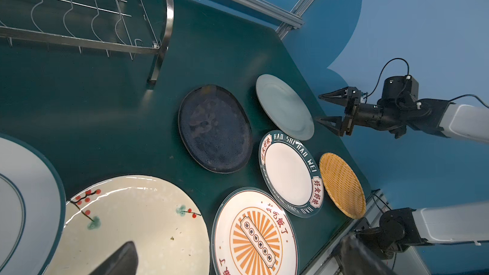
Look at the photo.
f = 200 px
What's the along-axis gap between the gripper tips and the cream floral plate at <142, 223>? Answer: 0.126m
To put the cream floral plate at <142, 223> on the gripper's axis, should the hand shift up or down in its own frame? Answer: Down
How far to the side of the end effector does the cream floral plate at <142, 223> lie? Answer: Left: 0.123m
